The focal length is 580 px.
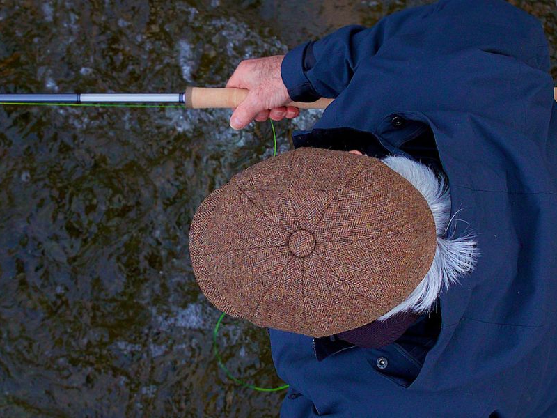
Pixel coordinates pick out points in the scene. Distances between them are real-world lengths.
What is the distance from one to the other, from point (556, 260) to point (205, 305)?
1951mm

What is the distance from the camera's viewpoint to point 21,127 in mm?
3080

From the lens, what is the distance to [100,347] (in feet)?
10.00

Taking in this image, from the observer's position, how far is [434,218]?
4.28 ft

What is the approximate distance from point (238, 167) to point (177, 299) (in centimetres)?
76

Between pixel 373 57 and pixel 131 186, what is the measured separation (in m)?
1.67

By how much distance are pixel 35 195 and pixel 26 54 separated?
74 cm

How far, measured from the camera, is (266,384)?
302cm

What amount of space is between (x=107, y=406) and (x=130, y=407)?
0.12m

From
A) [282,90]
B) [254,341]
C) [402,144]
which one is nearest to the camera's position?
[402,144]

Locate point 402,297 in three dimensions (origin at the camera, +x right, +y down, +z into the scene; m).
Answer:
(0.26, 0.18, 1.18)

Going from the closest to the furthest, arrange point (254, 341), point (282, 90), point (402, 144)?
1. point (402, 144)
2. point (282, 90)
3. point (254, 341)

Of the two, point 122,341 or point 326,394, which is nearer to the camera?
point 326,394

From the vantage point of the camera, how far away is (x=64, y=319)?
3049mm

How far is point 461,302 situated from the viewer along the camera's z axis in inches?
52.1

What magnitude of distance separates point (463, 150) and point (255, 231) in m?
0.62

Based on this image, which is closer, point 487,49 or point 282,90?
point 487,49

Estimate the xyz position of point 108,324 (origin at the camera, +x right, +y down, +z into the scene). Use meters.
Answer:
(-0.88, 0.60, 3.05)

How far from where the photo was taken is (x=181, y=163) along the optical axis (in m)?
3.04

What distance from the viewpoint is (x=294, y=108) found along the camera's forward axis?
2.30 meters

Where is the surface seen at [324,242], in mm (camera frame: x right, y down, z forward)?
(91, 67, 1134)

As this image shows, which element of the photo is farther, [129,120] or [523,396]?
[129,120]

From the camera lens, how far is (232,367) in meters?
3.03
